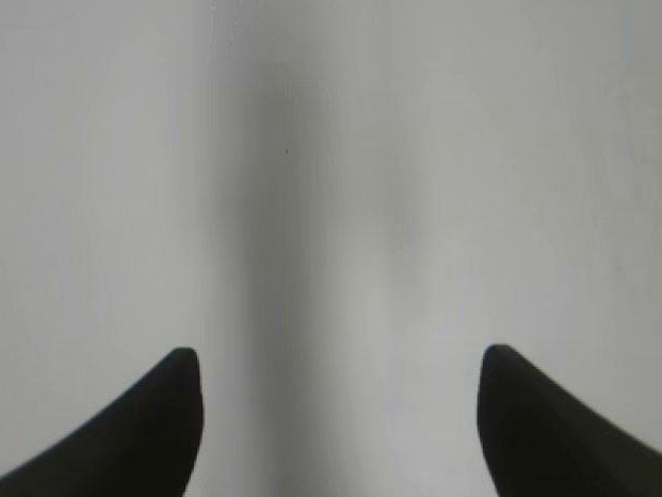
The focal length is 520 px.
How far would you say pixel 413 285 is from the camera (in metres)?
0.348

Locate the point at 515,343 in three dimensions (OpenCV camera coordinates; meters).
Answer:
(0.120, 0.062, 0.345)

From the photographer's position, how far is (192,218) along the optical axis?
35.7 centimetres

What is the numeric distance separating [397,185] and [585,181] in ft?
0.386

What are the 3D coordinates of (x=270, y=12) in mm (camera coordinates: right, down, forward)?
(-40, -155, 342)

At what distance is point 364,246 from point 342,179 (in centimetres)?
4.7

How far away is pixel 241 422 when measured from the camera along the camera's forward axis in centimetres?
36.8

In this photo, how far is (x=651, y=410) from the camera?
1.120 ft

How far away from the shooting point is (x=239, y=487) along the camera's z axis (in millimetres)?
372

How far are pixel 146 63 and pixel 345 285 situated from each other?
0.201 metres

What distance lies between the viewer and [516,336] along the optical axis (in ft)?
1.132

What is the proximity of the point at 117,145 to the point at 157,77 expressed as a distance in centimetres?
5.4

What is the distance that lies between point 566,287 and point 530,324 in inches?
1.30

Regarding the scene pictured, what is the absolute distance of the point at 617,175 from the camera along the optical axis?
0.331 meters

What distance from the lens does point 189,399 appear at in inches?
4.42

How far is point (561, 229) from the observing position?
0.337 m

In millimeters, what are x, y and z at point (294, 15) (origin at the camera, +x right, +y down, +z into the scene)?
(-24, -153, 341)

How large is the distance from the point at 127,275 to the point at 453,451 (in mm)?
251
